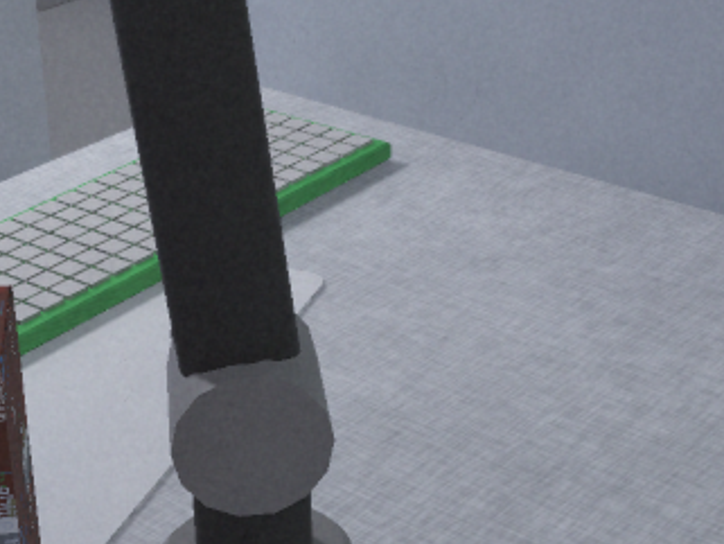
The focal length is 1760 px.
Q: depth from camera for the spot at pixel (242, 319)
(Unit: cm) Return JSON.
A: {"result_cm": 71}
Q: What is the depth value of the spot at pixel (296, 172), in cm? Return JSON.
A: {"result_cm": 121}
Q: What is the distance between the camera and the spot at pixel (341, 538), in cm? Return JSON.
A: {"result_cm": 80}
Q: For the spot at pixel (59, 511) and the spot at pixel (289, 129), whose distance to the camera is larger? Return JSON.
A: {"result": "spot at pixel (289, 129)"}
